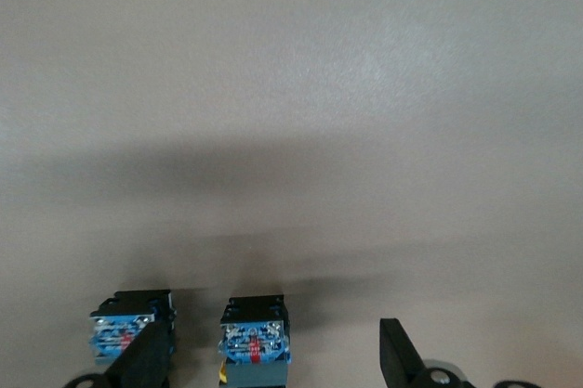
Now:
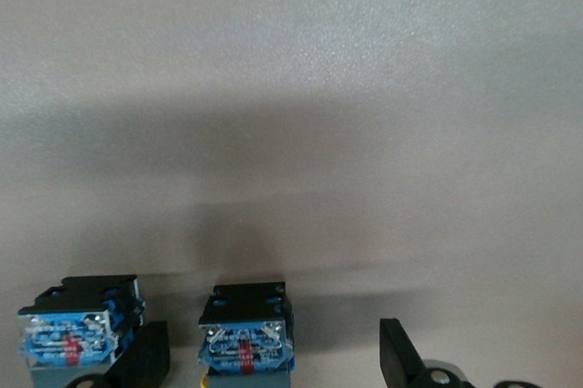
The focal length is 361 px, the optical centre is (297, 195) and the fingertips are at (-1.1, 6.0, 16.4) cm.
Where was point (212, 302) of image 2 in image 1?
[228, 309]
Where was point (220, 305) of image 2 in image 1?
[235, 311]
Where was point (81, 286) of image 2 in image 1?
[131, 297]
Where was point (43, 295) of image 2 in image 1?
[104, 303]
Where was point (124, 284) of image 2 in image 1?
[162, 296]
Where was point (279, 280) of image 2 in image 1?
[279, 293]
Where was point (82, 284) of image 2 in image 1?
[131, 296]
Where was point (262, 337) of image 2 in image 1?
[266, 333]
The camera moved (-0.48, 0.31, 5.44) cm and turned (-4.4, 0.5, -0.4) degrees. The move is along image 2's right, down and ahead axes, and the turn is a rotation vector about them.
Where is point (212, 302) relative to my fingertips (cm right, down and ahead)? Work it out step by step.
Match in image 1: (228, 309)
Lens distortion: small
With the camera's turn undone = (228, 309) rotated by (4.4, -0.5, 0.4) degrees = (226, 279)
Shift in y = 279 - 302 = -23 px
Pixels from centre = 279 - 195 = 84 px
Depth = (focal length × move down - pixels from centre × move ahead) / shift = (361 × 0.31 - 84 × 5.44) / (-23) = (111.91 - 456.96) / (-23) = -345.05 / (-23) = 15.0 cm
Right of the camera = (x - centre x) × depth / focal length = (212 - 297) × 15.0 / 361 = -3.5 cm
Down from the camera = (y - centre y) × depth / focal length = (302 - 195) × 15.0 / 361 = 4.4 cm
Offset = (right, down, depth) - fingertips = (-3.5, 4.4, 15.0) - (-1.1, 6.0, 16.4) = (-2.4, -1.6, -1.4) cm
Between the fingers? maybe
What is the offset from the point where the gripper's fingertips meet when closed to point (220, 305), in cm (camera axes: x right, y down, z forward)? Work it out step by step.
Match in image 1: (235, 311)
Lens distortion: small
With the camera's turn undone = (235, 311) rotated by (4.4, -0.5, 0.4) degrees = (232, 281)
Shift in y = 281 - 305 = -24 px
Pixels from centre = 281 - 195 = 86 px
Depth = (focal length × move down - pixels from centre × move ahead) / shift = (361 × 0.31 - 86 × 5.44) / (-24) = (111.91 - 467.84) / (-24) = -355.93 / (-24) = 14.8 cm
Right of the camera = (x - centre x) × depth / focal length = (220 - 297) × 14.8 / 361 = -3.2 cm
Down from the camera = (y - centre y) × depth / focal length = (305 - 195) × 14.8 / 361 = 4.5 cm
Offset = (right, down, depth) - fingertips = (-3.2, 4.5, 14.8) - (-1.1, 6.0, 16.4) = (-2.1, -1.5, -1.6) cm
Between the fingers? maybe
